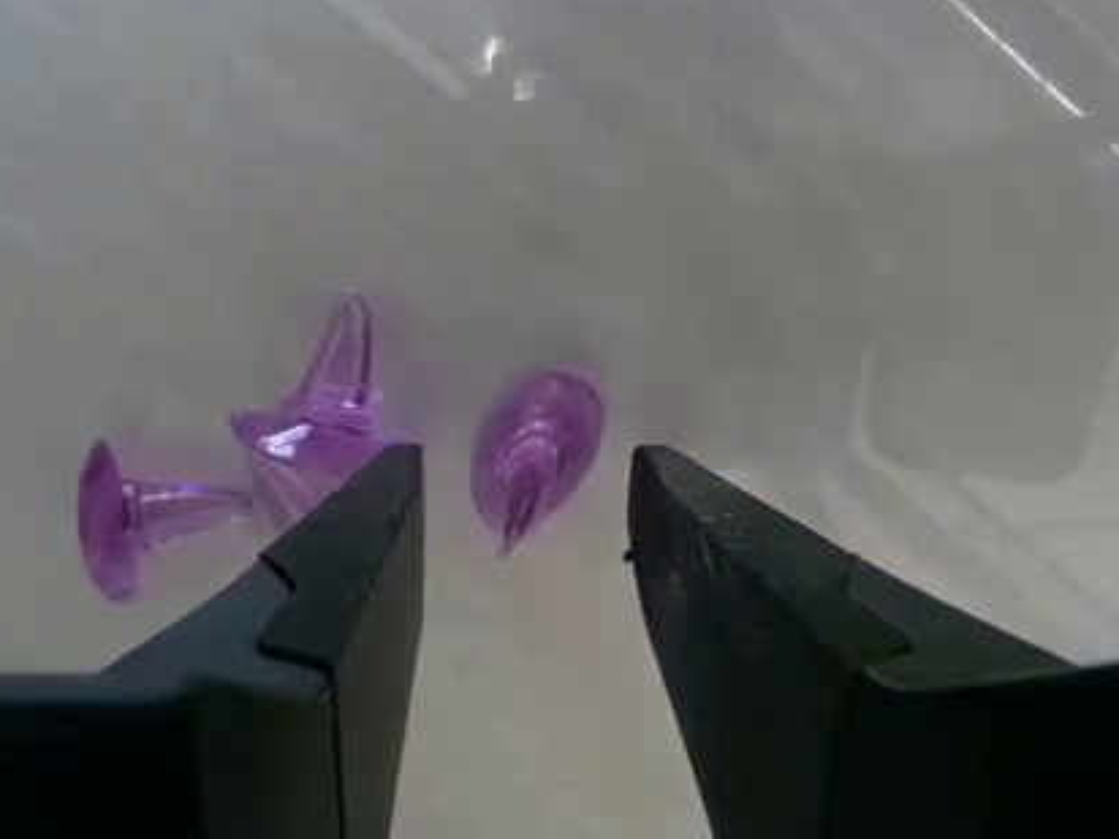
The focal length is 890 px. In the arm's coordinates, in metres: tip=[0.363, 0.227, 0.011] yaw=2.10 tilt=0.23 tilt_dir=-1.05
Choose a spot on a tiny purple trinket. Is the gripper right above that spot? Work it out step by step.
Tiny purple trinket: pixel (539, 433)
Spot straight below the gripper: (557, 466)
Offset right in the image: about -0.003 m
Offset up in the image: about 0.004 m
Image right, in the arm's axes = (cos(yaw), sin(yaw)) = (cos(2.10), sin(2.10)) = (-0.505, 0.863)
Image up, in the arm's axes = (-sin(yaw), cos(yaw)) = (-0.863, -0.505)
Move = offset right * image right + offset up * image up = -0.003 * (-0.505, 0.863) + 0.004 * (-0.863, -0.505) = (-0.002, -0.005) m
Goal = tip + move = (0.363, 0.227) + (-0.002, -0.005) = (0.361, 0.222) m
Length of the move = sqrt((-0.002)^2 + (-0.005)^2) = 0.005 m
Lined up (within 0.02 m)? 0.005 < 0.02, so yes
